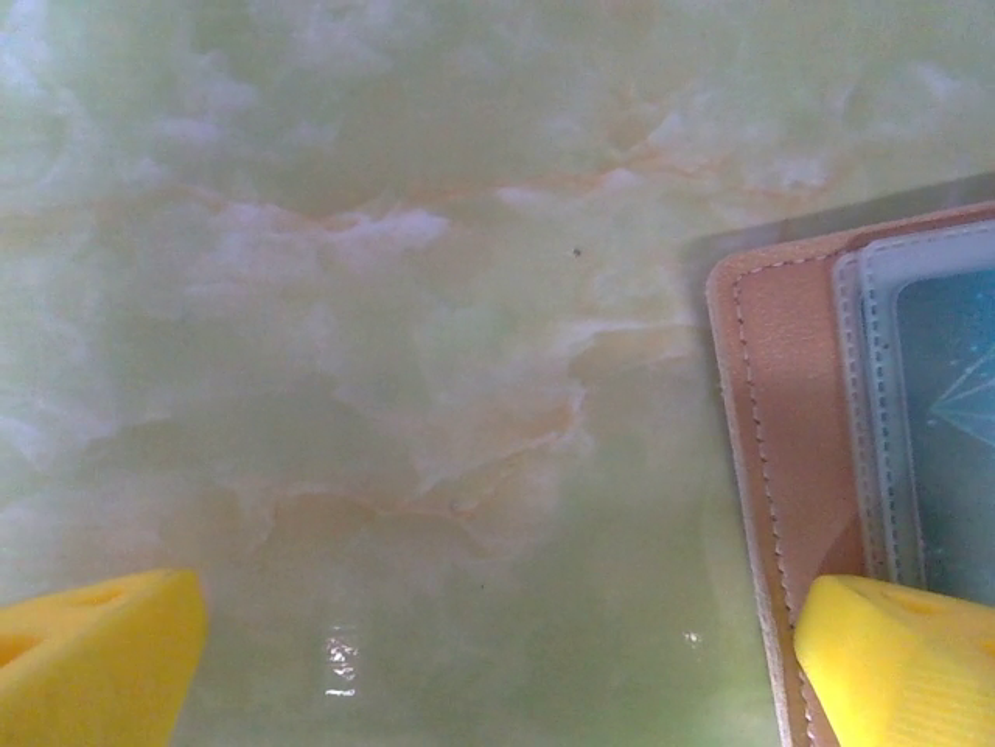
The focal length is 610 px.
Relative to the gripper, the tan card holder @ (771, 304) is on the right.
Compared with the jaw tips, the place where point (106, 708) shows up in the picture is lower.
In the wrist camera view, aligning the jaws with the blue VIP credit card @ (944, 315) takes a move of 0.06m right and 0.04m up.
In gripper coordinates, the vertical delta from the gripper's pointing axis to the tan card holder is 0.04m up.
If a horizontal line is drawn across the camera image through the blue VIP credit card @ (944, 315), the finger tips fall below it.
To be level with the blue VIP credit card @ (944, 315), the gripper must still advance 0.01m.
